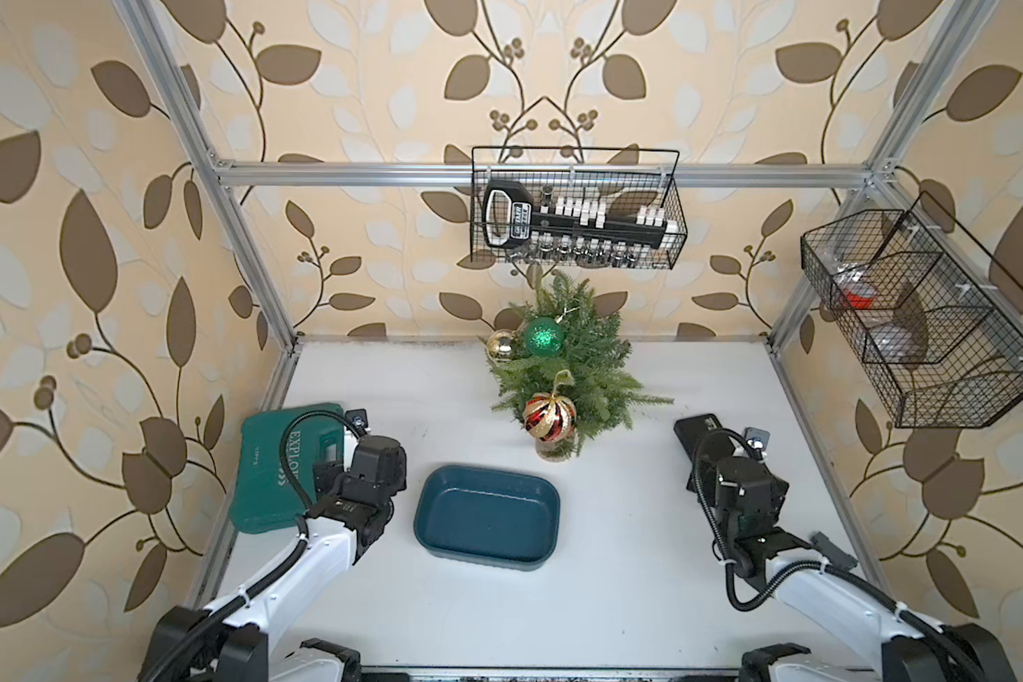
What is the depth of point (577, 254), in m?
0.906
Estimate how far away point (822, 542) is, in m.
0.900
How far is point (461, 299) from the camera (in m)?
1.184
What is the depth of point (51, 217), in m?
0.646
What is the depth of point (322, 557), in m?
0.551
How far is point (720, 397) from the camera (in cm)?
112.4
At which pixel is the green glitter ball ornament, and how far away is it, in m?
(545, 336), 0.718 m
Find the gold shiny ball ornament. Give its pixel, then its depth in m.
(502, 345), 0.799 m
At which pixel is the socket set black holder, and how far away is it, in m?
(510, 218), 0.868 m
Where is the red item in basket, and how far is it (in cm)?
(859, 295), 82.7 cm
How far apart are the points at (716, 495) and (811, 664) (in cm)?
22.0
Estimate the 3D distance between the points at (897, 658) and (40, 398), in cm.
92.1
